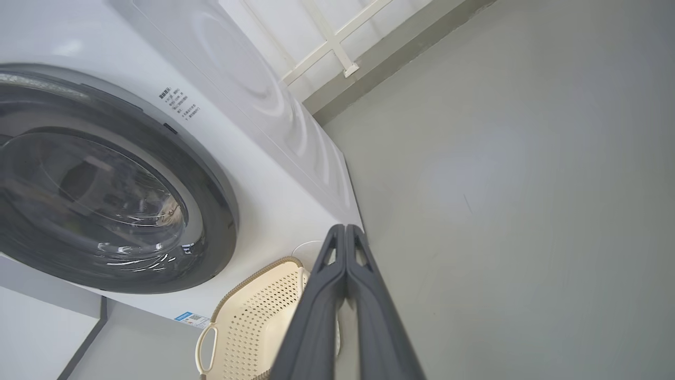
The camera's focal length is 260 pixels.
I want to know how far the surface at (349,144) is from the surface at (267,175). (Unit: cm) roughly 59.5 cm
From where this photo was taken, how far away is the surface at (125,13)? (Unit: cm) I'd estimate 29.6 cm.
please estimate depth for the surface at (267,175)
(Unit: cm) Looks like 44.6 cm.
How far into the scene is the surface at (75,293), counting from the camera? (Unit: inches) 55.5 in or so.
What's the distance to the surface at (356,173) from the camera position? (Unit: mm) About 850 mm.
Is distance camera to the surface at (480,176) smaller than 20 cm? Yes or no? No.
